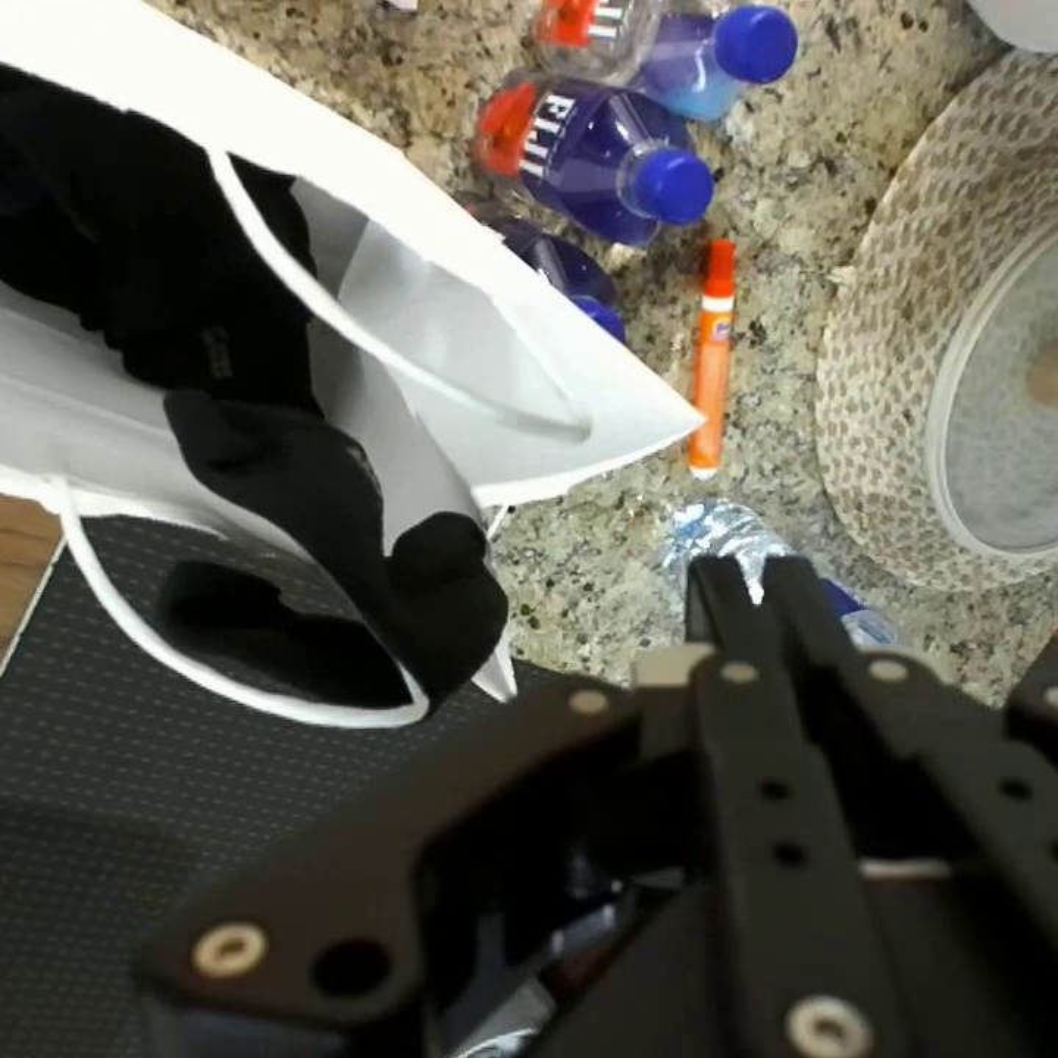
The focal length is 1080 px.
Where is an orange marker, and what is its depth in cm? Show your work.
Pixel: (717, 291)
Edges: (702, 478), (722, 239)
Apparent size = sqrt((722 - 702)^2 + (478 - 239)^2) = 240 px
True size ≈ 12.9 cm
Distance = focal length * true size / apparent size = 1080 * 12.9 / 240 = 58.0 cm
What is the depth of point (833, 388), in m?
0.626
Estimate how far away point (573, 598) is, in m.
0.618
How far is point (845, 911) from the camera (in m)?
0.080
